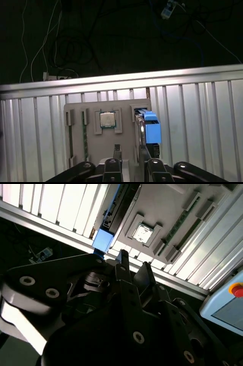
Measured point to point, the surface at 235,153 and the grey fixture plate near 108,142 are 31 cm apart.
Measured point to point, the surface at 207,62 and the surface at 179,122 are 106 cm apart.
Measured point to point, the surface at 160,45 and the surface at 177,134 are 100 cm apart.
Measured point to point, the surface at 13,69 and the surface at 50,101 are 115 cm apart.
Relative to the camera, the grey fixture plate near 108,142 sits at a depth of 35 cm.
Relative to the camera, the surface at 207,62 sits at a depth of 121 cm.
